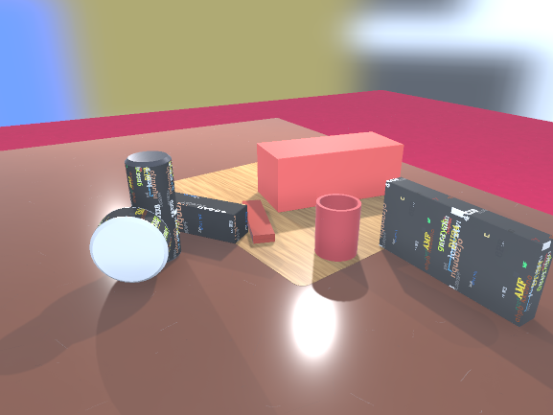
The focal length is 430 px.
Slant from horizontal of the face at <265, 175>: 90°
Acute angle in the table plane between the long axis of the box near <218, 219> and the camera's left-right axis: 24°
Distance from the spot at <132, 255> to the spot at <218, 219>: 135 mm
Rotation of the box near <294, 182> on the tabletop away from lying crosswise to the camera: 21°
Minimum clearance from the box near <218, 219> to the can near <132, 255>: 83 mm
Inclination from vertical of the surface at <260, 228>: 90°
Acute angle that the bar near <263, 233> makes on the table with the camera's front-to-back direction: 11°
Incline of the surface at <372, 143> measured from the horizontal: 1°
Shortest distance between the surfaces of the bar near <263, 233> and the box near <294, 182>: 18 mm
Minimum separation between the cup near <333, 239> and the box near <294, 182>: 114 mm
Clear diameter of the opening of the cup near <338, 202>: 49 mm
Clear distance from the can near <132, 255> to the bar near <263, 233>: 115 mm
